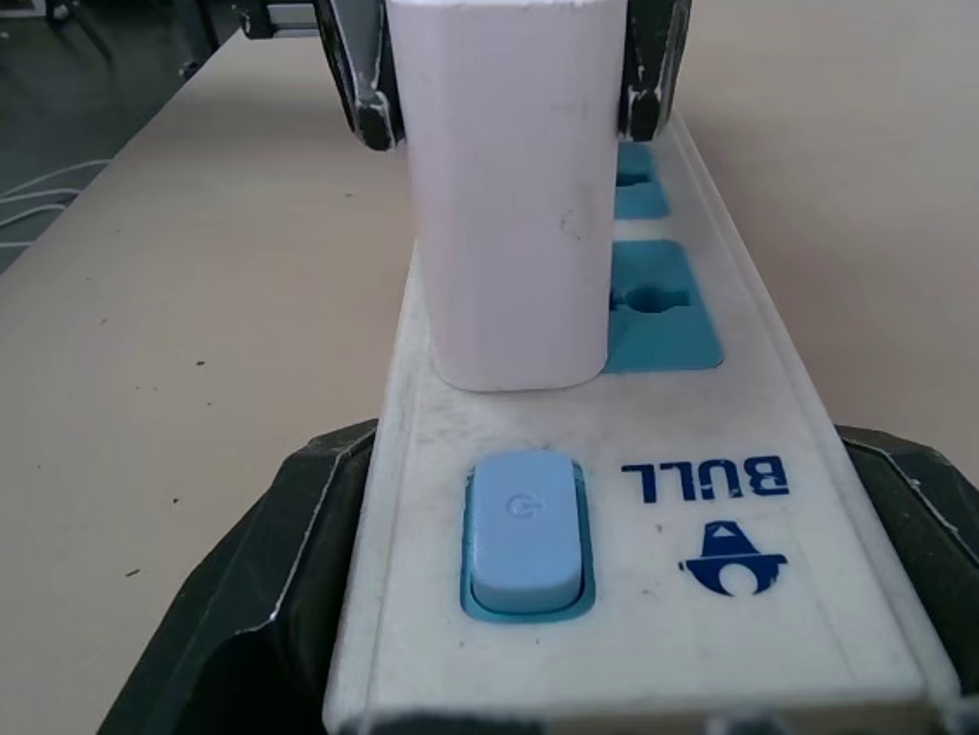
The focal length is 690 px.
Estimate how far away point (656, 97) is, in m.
0.071
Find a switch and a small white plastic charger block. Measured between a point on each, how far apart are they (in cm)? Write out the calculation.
Switch: at (524, 521), depth ≈ 6.9 cm
Small white plastic charger block: at (505, 47), depth ≈ 6.3 cm
Gap across the image ≈ 4.5 cm
Depth gap = 6.9 − 6.3 = 0.6 cm
Total distance = √(gap across the image² + depth gap²) = √(4.5² + 0.6²) = 4.5 cm
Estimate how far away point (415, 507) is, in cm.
7.3
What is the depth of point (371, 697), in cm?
5.9
